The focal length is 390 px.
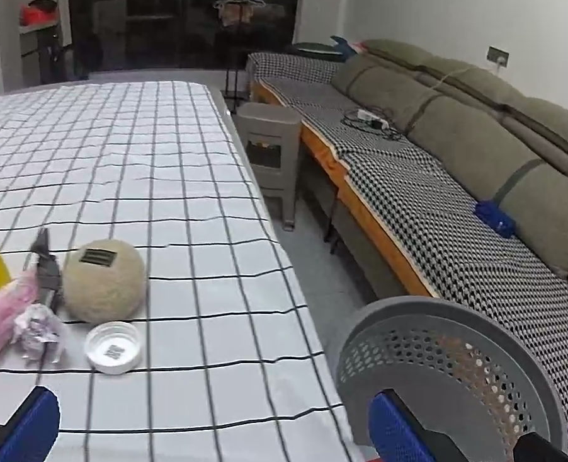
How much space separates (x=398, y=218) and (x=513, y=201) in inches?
21.71

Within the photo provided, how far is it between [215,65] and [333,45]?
116.8cm

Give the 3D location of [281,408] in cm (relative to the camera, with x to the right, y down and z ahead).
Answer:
(0.1, 11.2, 22.8)

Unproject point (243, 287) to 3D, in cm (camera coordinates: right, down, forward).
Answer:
(-3.4, 4.7, 32.4)

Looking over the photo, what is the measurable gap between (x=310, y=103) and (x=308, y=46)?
1.032m

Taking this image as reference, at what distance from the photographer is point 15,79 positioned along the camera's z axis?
1.954 metres

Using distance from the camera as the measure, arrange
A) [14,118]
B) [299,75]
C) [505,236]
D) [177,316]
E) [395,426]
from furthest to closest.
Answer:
[299,75] → [505,236] → [14,118] → [177,316] → [395,426]

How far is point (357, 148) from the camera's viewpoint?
1597 millimetres

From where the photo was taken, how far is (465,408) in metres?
0.402

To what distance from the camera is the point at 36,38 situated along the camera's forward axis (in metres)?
2.435

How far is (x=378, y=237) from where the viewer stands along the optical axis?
3.961ft

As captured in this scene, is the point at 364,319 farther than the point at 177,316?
Yes

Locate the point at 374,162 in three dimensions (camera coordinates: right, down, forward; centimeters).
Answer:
(35.2, -26.7, 145.2)

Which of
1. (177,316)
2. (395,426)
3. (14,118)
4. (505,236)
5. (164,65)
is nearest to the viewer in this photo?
(395,426)

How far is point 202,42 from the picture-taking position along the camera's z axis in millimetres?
3376

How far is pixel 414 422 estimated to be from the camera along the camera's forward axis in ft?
0.297

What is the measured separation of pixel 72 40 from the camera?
299.9cm

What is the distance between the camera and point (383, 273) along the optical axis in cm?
125.1

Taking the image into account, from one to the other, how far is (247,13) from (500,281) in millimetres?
2986

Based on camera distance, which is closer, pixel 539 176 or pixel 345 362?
pixel 345 362

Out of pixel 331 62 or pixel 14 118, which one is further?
pixel 331 62

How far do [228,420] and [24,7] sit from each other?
3615mm

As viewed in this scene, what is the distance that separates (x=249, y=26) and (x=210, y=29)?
369 mm
